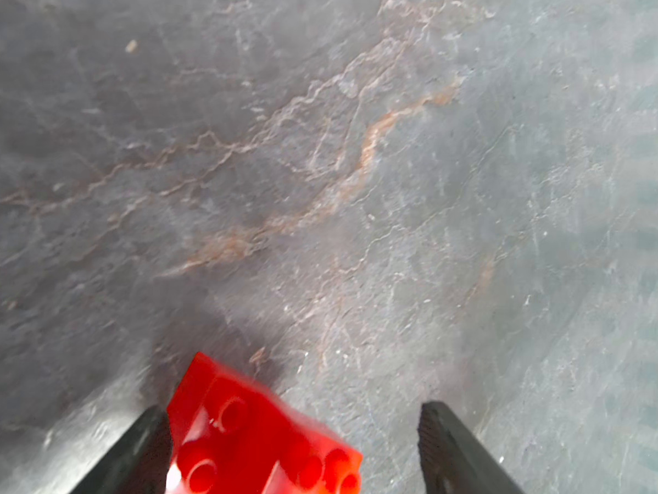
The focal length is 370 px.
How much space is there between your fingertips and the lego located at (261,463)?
13mm
